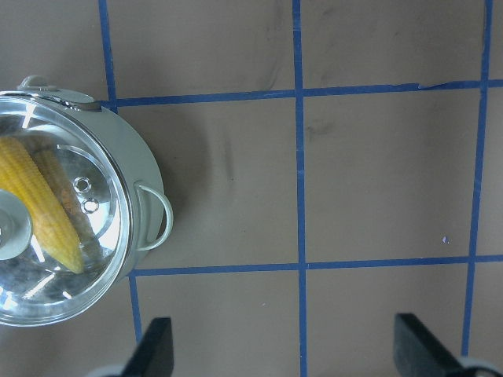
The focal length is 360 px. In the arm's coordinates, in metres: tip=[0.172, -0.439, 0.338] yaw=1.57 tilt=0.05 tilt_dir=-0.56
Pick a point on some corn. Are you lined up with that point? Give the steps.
Corn: pixel (21, 178)
Going straight down, the gripper lands at: (270, 196)
Error right in the picture ≈ -0.277 m
Error up in the picture ≈ 0.039 m
Picture right, in the arm's axes = (cos(yaw), sin(yaw)) = (cos(1.57), sin(1.57)) = (0.001, 1.000)
Picture up, in the arm's axes = (-sin(yaw), cos(yaw)) = (-1.000, 0.001)
Move = error right × picture right + error up × picture up = -0.277 × (0.001, 1.000) + 0.039 × (-1.000, 0.001) = (-0.039, -0.277) m
New position = tip + move = (0.172, -0.439) + (-0.039, -0.277) = (0.133, -0.716) m
Distance to move = √((-0.039)² + (-0.277)²) = 0.280 m
Lined up (within 0.02 m)? 0.280 ≥ 0.02, so no
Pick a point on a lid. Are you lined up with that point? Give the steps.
Lid: pixel (65, 221)
Going straight down, the gripper lands at: (270, 196)
Error right in the picture ≈ -0.234 m
Error up in the picture ≈ -0.011 m
Picture right, in the arm's axes = (cos(yaw), sin(yaw)) = (cos(1.57), sin(1.57)) = (0.001, 1.000)
Picture up, in the arm's axes = (-sin(yaw), cos(yaw)) = (-1.000, 0.001)
Move = error right × picture right + error up × picture up = -0.234 × (0.001, 1.000) + (-0.011) × (-1.000, 0.001) = (0.011, -0.234) m
New position = tip + move = (0.172, -0.439) + (0.011, -0.234) = (0.183, -0.673) m
Distance to move = √(0.011² + (-0.234)²) = 0.234 m
Lined up (within 0.02 m)? 0.234 ≥ 0.02, so no
